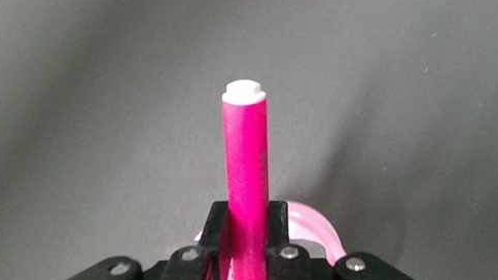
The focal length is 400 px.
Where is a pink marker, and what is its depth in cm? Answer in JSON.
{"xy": [244, 100], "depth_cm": 13.1}
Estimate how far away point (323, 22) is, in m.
0.309
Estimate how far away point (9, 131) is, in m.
0.323
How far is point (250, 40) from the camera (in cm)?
31.3
